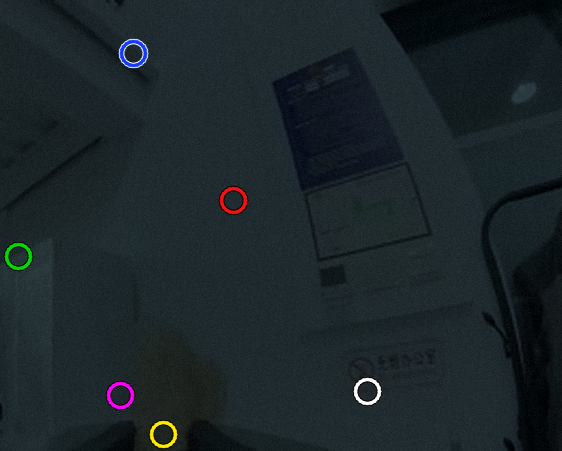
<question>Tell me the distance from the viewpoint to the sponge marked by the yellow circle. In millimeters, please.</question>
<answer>84 millimetres</answer>
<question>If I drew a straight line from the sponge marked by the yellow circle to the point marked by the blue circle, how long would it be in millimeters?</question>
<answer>1646 millimetres</answer>
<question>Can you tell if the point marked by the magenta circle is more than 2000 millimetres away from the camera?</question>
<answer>no</answer>
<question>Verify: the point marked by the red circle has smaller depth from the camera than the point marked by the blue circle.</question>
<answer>yes</answer>
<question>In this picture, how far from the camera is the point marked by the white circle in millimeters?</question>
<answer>803 millimetres</answer>
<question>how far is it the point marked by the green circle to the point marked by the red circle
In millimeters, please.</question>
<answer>770 millimetres</answer>
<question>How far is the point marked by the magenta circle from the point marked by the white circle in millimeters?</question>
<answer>735 millimetres</answer>
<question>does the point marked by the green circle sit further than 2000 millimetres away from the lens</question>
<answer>no</answer>
